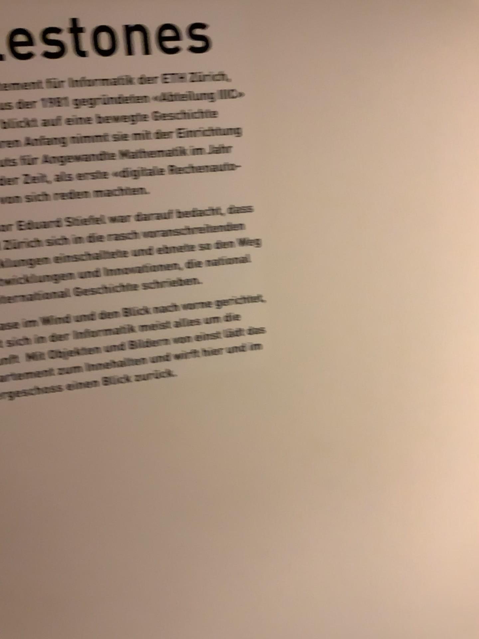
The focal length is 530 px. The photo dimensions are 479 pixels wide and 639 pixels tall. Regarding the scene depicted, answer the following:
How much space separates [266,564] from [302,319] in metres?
0.53

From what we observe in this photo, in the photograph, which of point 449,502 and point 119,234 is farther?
point 449,502

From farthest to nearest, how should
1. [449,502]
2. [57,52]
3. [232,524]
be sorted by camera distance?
[449,502] → [232,524] → [57,52]

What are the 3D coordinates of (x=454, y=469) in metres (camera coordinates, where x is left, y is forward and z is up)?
(-0.48, 1.19, -0.35)

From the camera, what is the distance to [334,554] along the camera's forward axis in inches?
46.0

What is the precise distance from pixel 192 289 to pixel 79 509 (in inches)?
19.3

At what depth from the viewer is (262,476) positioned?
1.12 m

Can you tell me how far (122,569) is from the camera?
110cm

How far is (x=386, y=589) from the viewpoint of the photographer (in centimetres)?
120

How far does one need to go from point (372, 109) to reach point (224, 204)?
35 cm

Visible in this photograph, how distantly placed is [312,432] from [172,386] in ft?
1.02

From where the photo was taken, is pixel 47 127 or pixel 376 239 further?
pixel 376 239

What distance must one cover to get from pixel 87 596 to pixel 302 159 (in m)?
0.98

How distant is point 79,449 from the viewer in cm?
105

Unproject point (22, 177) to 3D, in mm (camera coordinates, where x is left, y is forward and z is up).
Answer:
(393, 974, 246)

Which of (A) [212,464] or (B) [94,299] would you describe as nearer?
(B) [94,299]

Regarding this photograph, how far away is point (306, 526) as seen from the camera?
1150 mm

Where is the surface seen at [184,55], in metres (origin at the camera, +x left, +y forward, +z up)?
(0.10, 0.99, 0.48)

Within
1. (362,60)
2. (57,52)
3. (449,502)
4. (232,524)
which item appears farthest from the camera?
(449,502)

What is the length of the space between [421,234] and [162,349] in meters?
0.59

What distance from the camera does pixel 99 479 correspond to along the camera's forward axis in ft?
3.49

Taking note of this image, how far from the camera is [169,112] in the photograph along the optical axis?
1.00 m

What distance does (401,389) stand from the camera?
115 centimetres
